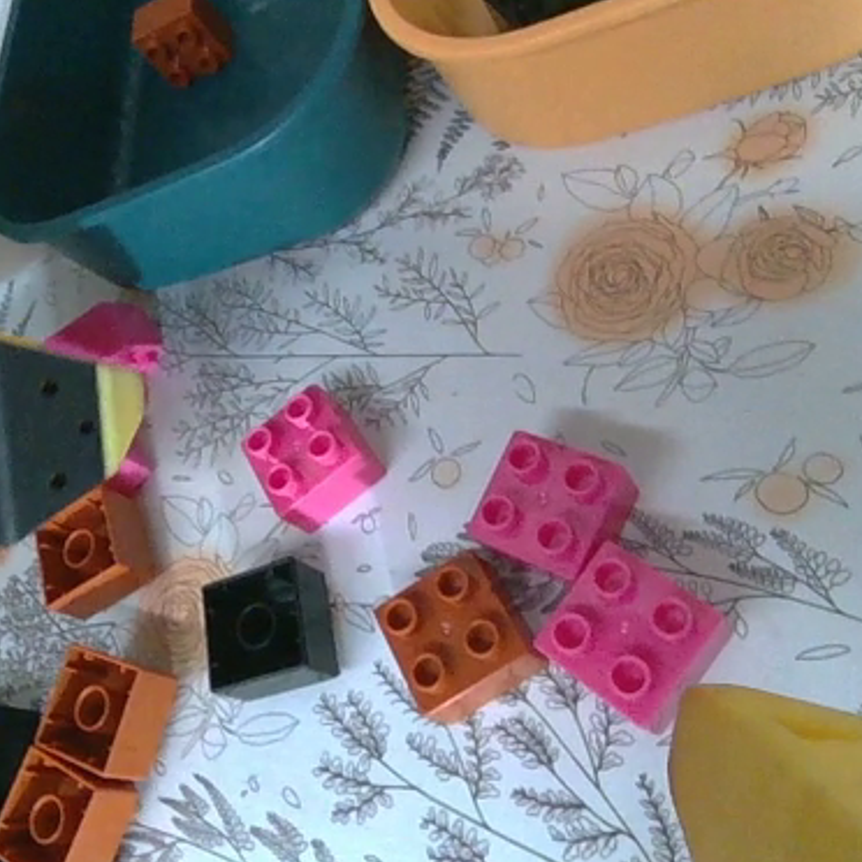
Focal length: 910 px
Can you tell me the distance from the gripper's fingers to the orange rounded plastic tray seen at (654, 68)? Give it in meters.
Approximately 0.220 meters.
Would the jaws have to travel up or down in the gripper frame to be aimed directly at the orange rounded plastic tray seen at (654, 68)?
Move up.
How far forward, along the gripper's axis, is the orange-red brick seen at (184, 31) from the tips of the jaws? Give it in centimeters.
Looks like 33.7 centimeters.
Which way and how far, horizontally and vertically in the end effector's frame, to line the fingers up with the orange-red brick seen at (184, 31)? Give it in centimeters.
Go 5.2 centimeters left and 4.8 centimeters up.
